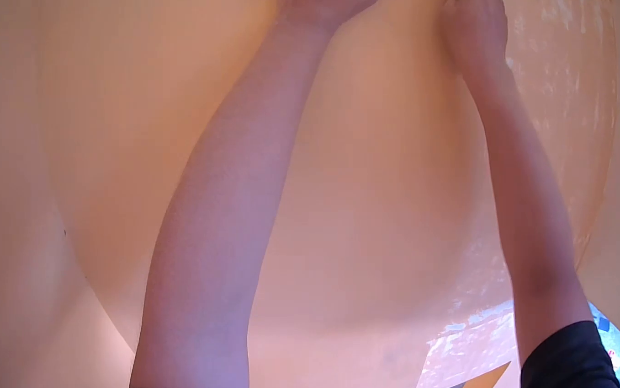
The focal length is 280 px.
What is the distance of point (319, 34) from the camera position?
207mm

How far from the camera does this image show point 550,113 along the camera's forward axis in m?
0.293

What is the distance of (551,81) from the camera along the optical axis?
0.903 feet

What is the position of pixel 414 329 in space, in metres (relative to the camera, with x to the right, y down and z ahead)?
(0.178, 0.243, 0.432)

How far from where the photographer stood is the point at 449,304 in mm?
413

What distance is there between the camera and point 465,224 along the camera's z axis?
35.9 centimetres

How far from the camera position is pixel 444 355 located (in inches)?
22.40

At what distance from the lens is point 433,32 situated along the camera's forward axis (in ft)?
0.819

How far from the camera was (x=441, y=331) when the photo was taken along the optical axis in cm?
43.9

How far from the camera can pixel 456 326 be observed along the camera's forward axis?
1.441 ft
